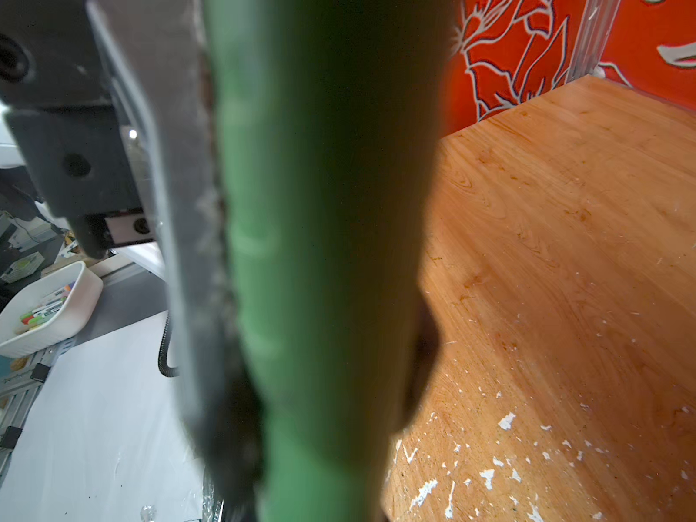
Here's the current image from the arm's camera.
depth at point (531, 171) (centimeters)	53.8
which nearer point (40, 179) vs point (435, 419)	point (40, 179)
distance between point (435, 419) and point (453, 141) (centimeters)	50.9
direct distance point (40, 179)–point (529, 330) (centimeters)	44.9
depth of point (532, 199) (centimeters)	50.3
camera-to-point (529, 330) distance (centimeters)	38.7
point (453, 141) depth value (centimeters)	63.9
